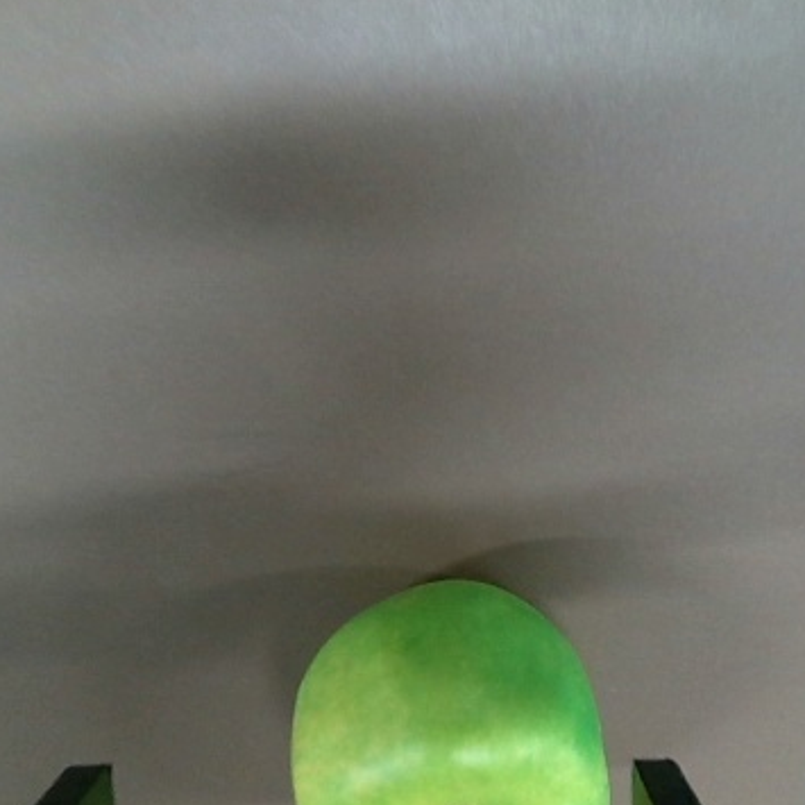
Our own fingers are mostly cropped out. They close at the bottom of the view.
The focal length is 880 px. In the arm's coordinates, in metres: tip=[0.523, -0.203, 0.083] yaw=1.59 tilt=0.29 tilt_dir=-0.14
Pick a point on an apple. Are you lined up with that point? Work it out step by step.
Apple: pixel (450, 744)
Spot straight below the gripper: (393, 628)
Error right in the image ≈ 0.014 m
Error up in the image ≈ -0.016 m
Image right, in the arm's axes = (cos(yaw), sin(yaw)) = (cos(1.59), sin(1.59)) = (-0.019, 1.000)
Image up, in the arm's axes = (-sin(yaw), cos(yaw)) = (-1.000, -0.019)
Move = error right · image right + error up · image up = 0.014 · (-0.019, 1.000) + (-0.016) · (-1.000, -0.019) = (0.016, 0.014) m
Goal = tip + move = (0.523, -0.203) + (0.016, 0.014) = (0.539, -0.189) m
Length of the move = √(0.016² + 0.014²) = 0.021 m
Lined up (within 0.02 m)? 0.021 ≥ 0.02, so no
